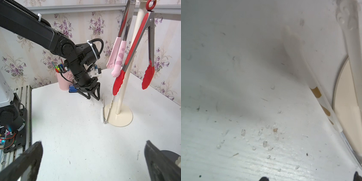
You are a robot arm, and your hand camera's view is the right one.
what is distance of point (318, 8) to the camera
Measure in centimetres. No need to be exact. 12 cm or so.
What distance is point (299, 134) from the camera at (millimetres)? It's 140 mm away.
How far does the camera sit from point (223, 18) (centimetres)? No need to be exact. 12 cm from the camera.
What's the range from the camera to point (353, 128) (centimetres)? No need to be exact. Close to 14 cm.
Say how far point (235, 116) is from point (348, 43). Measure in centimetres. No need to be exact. I'd say 12 cm.
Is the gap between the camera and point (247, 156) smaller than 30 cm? Yes.
